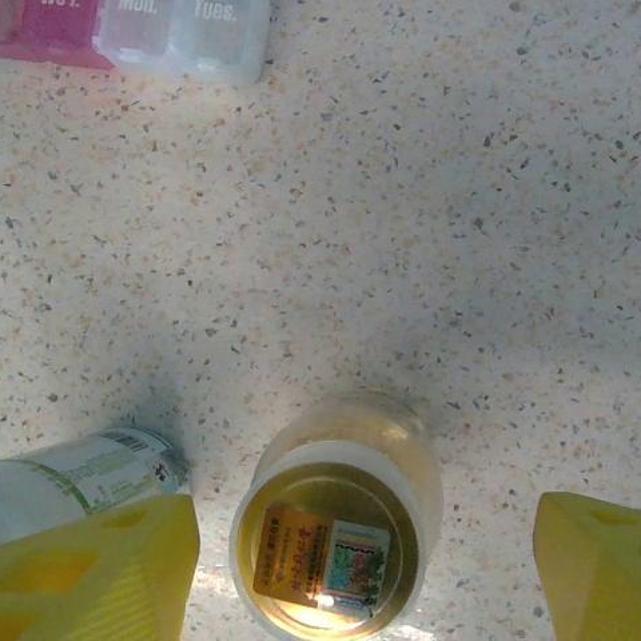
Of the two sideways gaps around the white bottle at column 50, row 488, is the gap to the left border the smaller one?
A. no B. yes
B
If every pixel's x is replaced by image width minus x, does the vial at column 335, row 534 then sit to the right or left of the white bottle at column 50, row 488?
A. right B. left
B
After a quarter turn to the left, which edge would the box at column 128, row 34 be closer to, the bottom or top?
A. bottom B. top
A
